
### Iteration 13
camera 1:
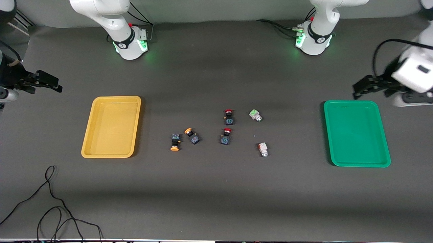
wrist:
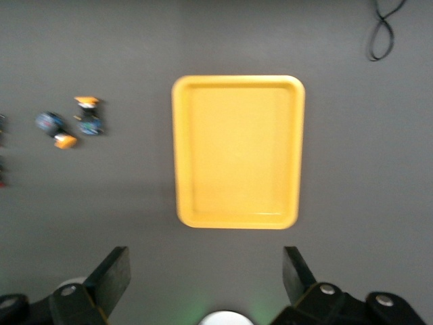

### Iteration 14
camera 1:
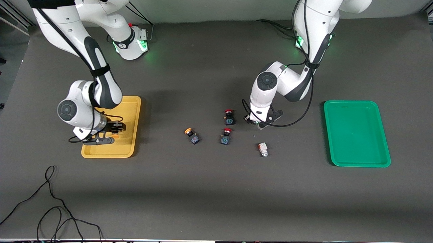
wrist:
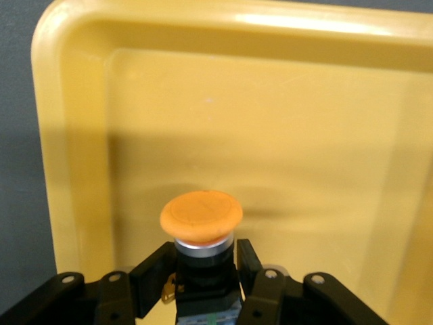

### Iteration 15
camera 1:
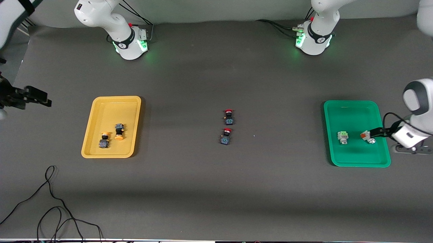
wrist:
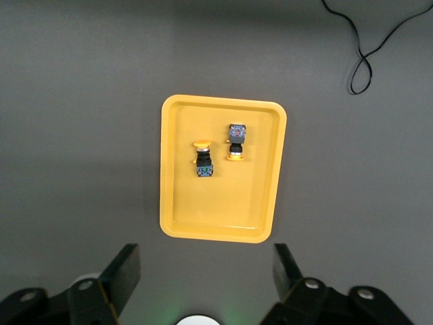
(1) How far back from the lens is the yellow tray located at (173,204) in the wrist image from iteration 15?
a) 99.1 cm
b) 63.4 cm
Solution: b
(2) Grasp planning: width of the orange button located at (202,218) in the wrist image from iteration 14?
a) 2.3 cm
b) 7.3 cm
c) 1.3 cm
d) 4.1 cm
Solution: d
